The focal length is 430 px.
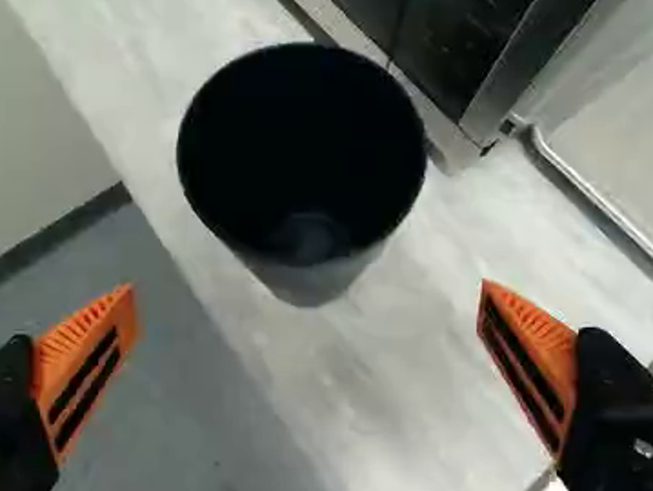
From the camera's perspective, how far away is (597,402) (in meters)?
0.117

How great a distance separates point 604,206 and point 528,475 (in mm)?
178

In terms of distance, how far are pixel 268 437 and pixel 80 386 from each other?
3.249 ft

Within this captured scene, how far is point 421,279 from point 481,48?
156 mm

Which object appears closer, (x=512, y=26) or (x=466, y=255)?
(x=512, y=26)

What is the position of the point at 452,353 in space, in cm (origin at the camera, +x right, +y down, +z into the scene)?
(8.1, 7.0, 29.8)

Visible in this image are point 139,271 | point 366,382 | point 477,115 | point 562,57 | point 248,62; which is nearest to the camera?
point 248,62

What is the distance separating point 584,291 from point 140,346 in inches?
40.69

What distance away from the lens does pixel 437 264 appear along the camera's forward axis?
0.313 metres

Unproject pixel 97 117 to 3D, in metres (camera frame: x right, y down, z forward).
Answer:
(-0.189, -0.105, 0.339)

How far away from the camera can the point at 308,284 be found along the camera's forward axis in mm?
186

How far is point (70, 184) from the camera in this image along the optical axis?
106.1cm

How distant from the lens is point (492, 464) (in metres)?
0.281

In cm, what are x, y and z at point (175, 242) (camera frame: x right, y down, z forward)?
(-11.0, -0.2, 31.2)

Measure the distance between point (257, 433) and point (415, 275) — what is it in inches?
34.39

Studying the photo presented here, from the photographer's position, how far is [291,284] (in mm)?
192

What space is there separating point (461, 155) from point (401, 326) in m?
0.121

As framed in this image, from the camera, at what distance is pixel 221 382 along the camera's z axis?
3.531 feet

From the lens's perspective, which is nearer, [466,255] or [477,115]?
[477,115]

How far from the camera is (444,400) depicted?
0.290 meters

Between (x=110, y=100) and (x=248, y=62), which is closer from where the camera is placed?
(x=248, y=62)

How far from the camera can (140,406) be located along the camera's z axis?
1058mm

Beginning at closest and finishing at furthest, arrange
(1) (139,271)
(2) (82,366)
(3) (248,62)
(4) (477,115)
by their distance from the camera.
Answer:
(2) (82,366), (3) (248,62), (4) (477,115), (1) (139,271)
